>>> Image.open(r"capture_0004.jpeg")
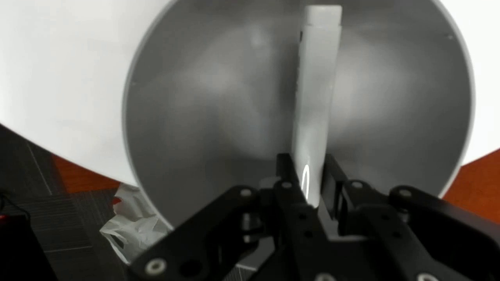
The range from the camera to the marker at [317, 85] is 5.5 in.
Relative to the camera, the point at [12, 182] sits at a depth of 41.0 in.
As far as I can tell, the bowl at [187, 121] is 6.8 in from the camera.
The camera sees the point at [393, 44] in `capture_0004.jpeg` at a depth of 6.6 in.
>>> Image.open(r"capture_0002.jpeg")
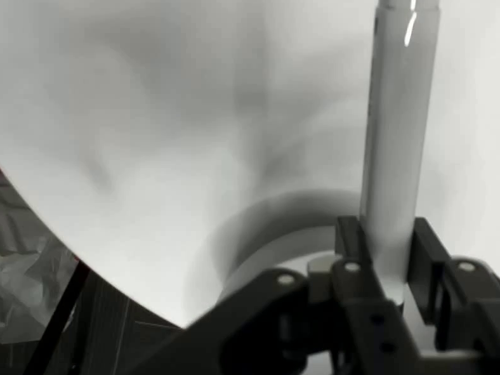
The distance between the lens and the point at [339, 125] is 11.7 in.
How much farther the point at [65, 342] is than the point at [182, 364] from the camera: 51.1 in.
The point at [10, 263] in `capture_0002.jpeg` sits 36.2 in from the camera.
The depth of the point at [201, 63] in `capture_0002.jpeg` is 10.9 in.
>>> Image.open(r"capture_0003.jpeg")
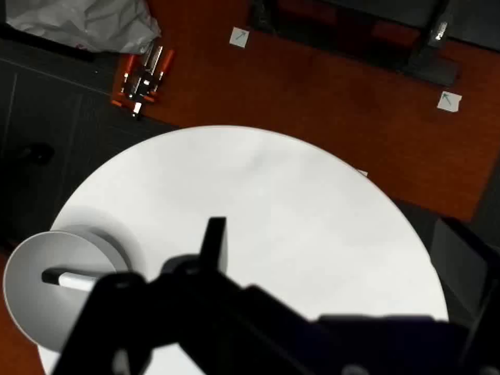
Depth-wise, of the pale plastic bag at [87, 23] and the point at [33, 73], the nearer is the pale plastic bag at [87, 23].
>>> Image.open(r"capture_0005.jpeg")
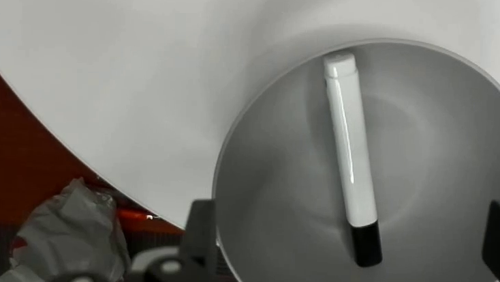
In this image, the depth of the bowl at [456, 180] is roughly 12.4 in.
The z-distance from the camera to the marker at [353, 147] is 10.3 in.
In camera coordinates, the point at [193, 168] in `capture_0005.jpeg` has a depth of 12.9 in.
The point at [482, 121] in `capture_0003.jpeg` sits 46.6 in from the camera.
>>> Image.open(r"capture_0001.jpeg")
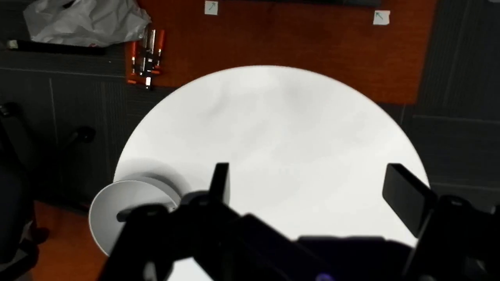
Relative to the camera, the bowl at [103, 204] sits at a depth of 20.5 in.
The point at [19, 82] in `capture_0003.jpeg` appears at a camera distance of 57.0 in.
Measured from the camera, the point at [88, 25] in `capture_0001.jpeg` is 38.0 in away.
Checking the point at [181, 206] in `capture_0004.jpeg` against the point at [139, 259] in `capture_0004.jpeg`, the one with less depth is the point at [139, 259] in `capture_0004.jpeg`.
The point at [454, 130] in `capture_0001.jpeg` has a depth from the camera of 49.6 in.
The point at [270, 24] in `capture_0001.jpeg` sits 47.4 in from the camera.
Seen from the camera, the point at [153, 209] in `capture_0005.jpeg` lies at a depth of 13.2 in.
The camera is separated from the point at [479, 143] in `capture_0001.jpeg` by 49.8 in.
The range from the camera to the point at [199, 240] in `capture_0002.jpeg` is 13.3 in.
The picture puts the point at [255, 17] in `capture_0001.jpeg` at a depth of 47.4 in.
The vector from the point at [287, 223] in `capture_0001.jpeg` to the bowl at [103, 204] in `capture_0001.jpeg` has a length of 13.3 in.
